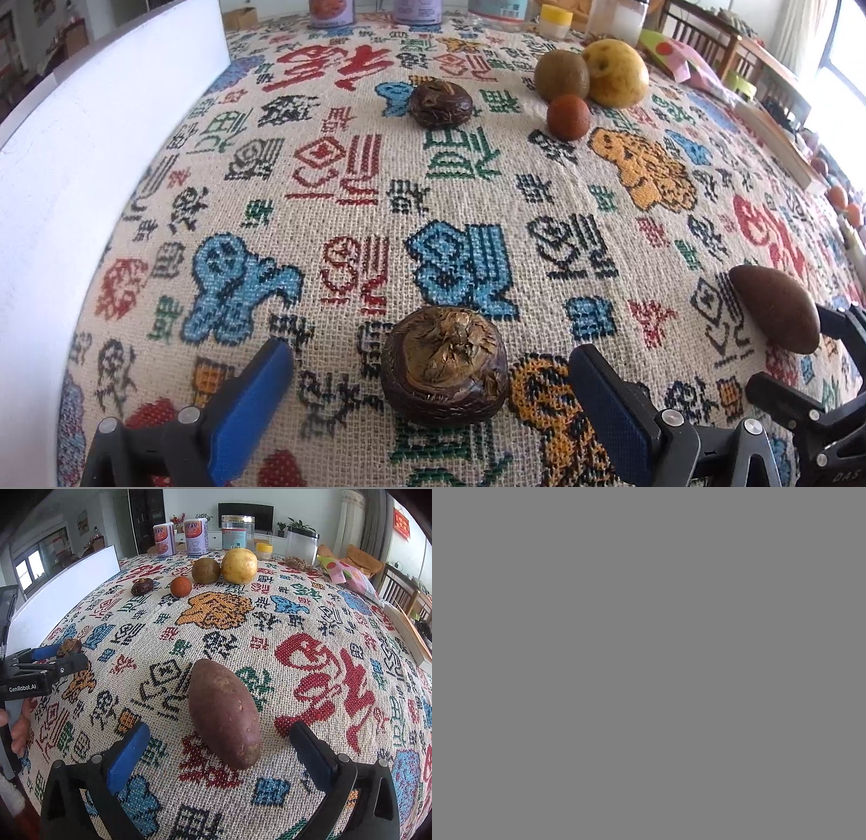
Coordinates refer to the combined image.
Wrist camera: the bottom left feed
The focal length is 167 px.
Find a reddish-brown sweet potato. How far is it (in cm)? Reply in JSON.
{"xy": [225, 714], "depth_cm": 8.4}
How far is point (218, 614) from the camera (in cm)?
18.7
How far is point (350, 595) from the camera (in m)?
0.261
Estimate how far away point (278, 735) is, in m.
0.107
